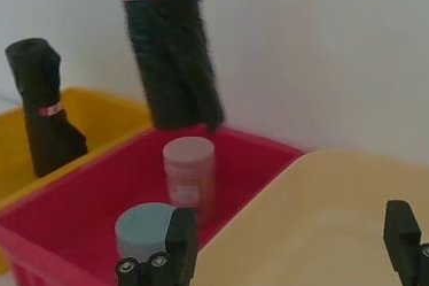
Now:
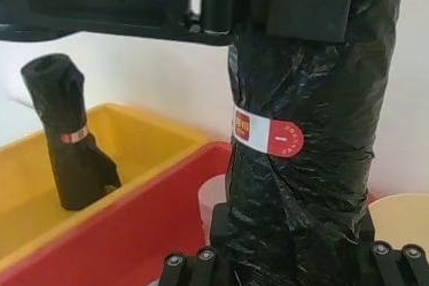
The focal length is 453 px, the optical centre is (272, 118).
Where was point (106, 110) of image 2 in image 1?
[72, 93]
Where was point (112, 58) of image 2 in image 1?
[79, 46]
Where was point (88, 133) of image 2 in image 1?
[62, 109]
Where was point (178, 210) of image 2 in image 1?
[143, 171]
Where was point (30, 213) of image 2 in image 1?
[6, 180]
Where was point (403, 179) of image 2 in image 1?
[326, 138]
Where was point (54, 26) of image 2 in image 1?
moved
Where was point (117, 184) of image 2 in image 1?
[86, 154]
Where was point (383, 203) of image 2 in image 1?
[310, 155]
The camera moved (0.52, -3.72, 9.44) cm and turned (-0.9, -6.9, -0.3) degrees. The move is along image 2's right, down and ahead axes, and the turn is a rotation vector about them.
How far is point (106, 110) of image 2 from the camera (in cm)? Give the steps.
Same point in image 1: (72, 93)
Lens distortion: small
With the camera's turn undone = (72, 93) rotated by (0.9, 6.9, 0.3) degrees = (134, 86)
Disparity in x = 134 - 106 = 28 px
Pixels from centre = 134 - 272 = -138 px
Depth = (focal length * move right - pixels from centre * move ahead) / disparity = (453 * 0.52 - (-138) * 9.44) / 28 = (235.56 - (-1302.72)) / 28 = 1538.28 / 28 = 54.9 cm
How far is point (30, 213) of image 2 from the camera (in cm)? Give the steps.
Same point in image 1: (6, 180)
Lens distortion: small
With the camera's turn undone = (6, 180) rotated by (0.9, 6.9, 0.3) degrees = (75, 168)
Disparity in x = 75 - 30 = 45 px
Pixels from centre = 75 - 272 = -197 px
Depth = (focal length * move right - pixels from centre * move ahead) / disparity = (453 * 0.52 - (-197) * 9.44) / 45 = (235.56 - (-1859.68)) / 45 = 2095.24 / 45 = 46.6 cm
